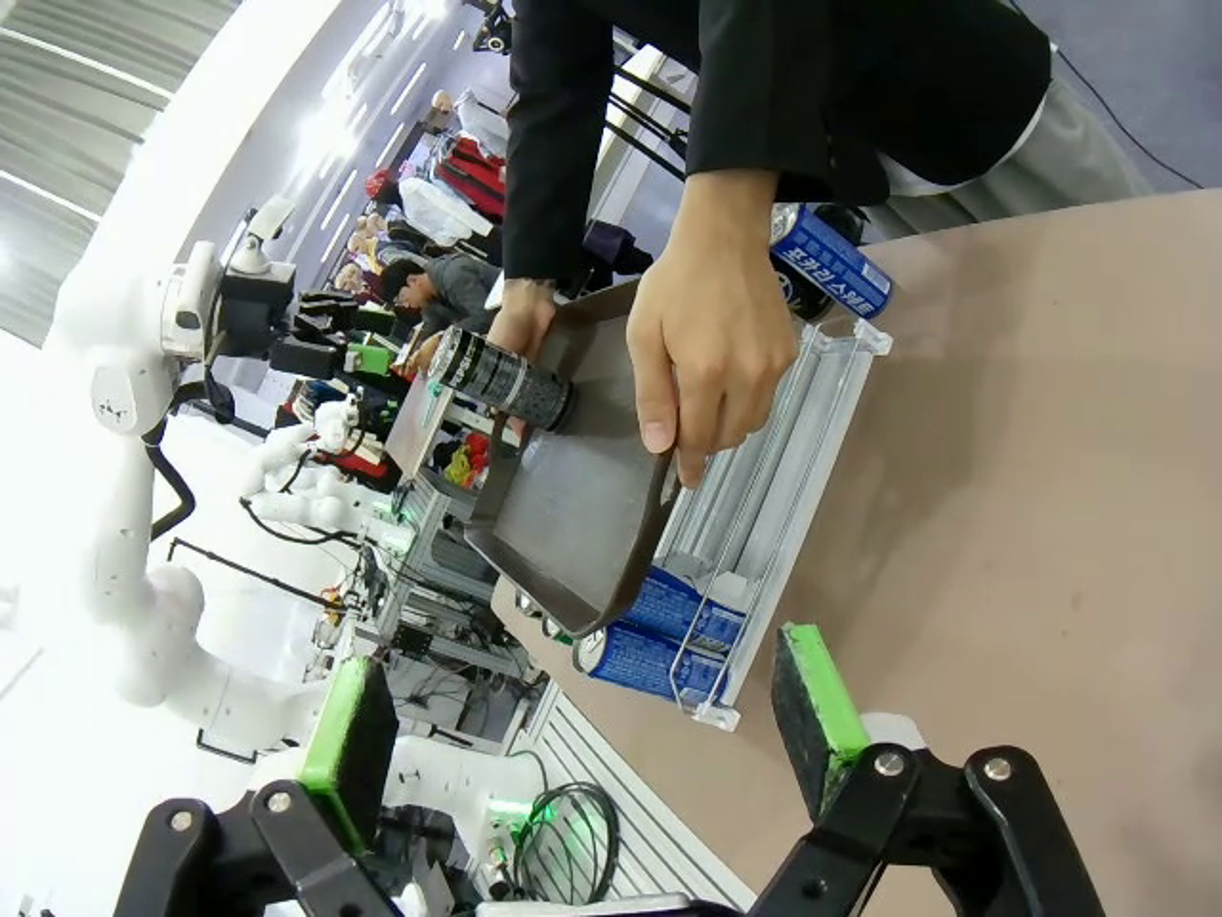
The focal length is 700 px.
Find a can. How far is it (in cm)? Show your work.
Pixel: (501, 383)
Endpoints: (438, 351), (564, 414)
Span in the image = sqrt((564 - 438)^2 + (414 - 351)^2) = 141 px
Actual span: about 14.1 cm
Distance = focal length * actual span / span in the image = 700 * 14.1 / 141 = 70.0 cm
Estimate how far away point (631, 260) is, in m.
3.42
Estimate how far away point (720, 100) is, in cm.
37.9
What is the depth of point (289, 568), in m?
3.09
